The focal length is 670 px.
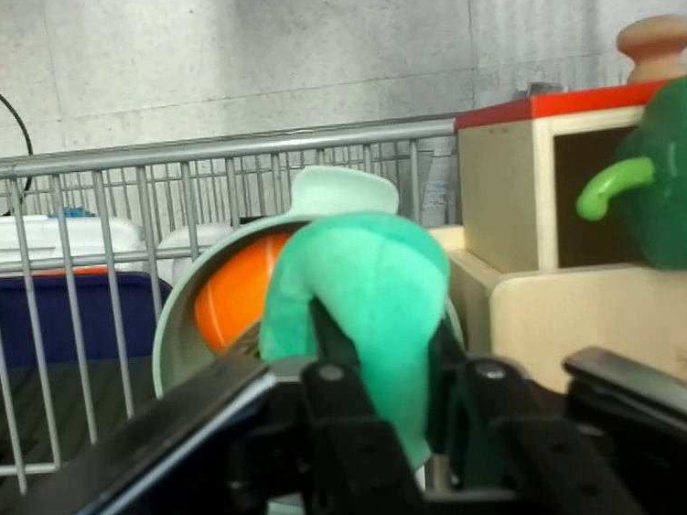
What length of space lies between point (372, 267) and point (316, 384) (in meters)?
0.040

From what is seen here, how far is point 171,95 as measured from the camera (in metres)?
0.953

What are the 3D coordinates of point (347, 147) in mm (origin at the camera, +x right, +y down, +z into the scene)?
(1, -46, 288)

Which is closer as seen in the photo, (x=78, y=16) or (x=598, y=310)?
(x=598, y=310)

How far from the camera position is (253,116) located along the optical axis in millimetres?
967

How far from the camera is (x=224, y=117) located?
37.96 inches

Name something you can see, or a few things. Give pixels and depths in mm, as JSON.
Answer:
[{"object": "orange ball", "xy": [239, 293], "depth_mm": 260}]

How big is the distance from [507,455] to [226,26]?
93.6cm

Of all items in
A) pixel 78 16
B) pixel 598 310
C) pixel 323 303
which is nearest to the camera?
pixel 323 303

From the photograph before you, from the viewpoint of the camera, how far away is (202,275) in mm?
255

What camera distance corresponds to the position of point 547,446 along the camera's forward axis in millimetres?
101

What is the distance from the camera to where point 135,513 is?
0.087 metres

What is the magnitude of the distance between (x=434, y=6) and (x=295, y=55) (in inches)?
7.97

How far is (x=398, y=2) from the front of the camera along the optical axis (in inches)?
37.65

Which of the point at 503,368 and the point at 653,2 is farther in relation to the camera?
the point at 653,2

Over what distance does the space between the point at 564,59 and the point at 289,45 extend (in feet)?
1.255

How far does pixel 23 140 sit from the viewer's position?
949mm

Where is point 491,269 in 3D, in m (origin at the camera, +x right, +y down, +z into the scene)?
(0.051, 0.004, 0.242)
